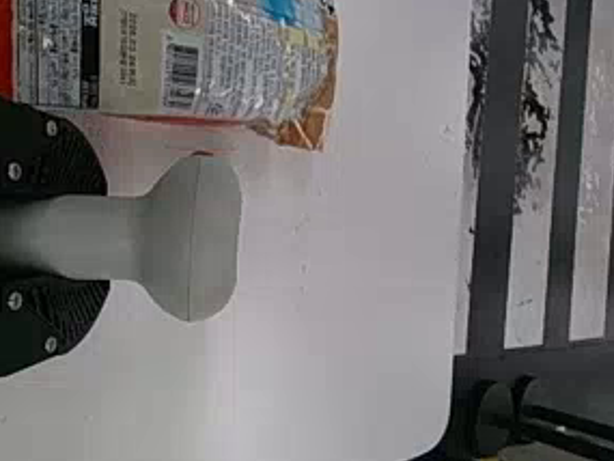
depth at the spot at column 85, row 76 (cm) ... 20.2
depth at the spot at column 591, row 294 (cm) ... 290.9
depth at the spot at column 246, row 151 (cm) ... 32.0
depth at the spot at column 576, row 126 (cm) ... 269.7
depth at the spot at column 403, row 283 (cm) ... 44.2
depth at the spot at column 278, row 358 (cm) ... 34.4
